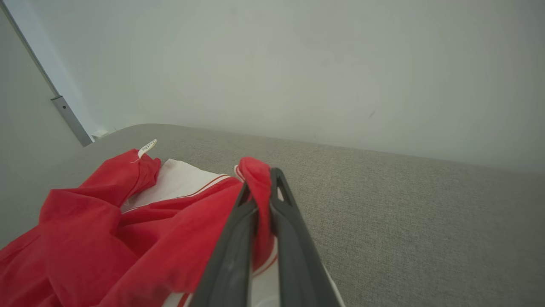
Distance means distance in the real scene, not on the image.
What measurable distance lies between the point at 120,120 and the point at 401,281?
1015 mm

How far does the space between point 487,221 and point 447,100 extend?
10.35 inches

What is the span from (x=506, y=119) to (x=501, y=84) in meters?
0.067

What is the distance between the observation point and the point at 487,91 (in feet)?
1.123

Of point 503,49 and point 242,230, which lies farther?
point 503,49

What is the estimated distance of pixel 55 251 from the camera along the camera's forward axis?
142 millimetres

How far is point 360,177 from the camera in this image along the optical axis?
27.1 centimetres

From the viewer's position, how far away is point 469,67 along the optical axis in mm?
337

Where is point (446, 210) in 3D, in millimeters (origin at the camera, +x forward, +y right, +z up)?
(213, 182, -61)

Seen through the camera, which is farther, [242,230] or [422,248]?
[422,248]

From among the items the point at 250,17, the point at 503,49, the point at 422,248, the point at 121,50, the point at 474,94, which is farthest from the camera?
the point at 121,50

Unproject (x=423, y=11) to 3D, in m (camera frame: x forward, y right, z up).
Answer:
(0.325, 0.244, 0.227)

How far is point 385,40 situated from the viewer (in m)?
0.367

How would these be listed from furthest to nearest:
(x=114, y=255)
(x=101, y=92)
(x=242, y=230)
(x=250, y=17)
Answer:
(x=101, y=92), (x=250, y=17), (x=114, y=255), (x=242, y=230)

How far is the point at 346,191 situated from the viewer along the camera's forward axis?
0.247m

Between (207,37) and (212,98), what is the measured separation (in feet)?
0.510

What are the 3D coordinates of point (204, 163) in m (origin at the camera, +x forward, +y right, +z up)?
(0.323, -0.104, -0.017)

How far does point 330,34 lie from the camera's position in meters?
0.398

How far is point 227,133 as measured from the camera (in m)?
0.438

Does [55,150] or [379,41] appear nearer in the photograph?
[379,41]

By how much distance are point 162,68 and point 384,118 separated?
612mm

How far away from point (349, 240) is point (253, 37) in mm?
443

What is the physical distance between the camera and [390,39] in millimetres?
363
